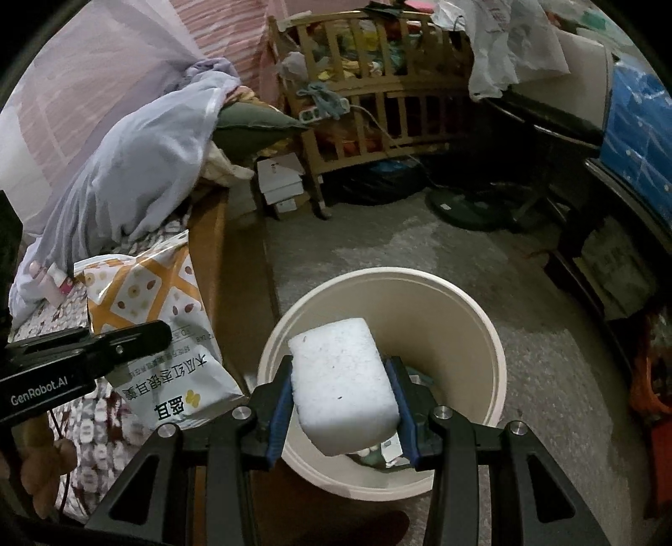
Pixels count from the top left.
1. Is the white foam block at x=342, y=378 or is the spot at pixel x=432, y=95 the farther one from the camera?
Comparing how far the white foam block at x=342, y=378 and the spot at pixel x=432, y=95 are from the camera, the farther is the spot at pixel x=432, y=95.
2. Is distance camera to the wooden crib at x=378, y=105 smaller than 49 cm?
nope
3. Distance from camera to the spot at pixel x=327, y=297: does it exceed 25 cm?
yep
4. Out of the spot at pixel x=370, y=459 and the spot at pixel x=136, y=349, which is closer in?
In the comparison between the spot at pixel x=370, y=459 and the spot at pixel x=136, y=349, the closer to the camera is the spot at pixel x=136, y=349.
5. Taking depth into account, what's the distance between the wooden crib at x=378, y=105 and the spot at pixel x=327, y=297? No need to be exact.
The wooden crib at x=378, y=105 and the spot at pixel x=327, y=297 are 80 cm apart.
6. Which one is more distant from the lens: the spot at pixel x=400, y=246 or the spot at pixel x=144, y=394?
Given the spot at pixel x=400, y=246 and the spot at pixel x=144, y=394, the farther one from the lens is the spot at pixel x=400, y=246.
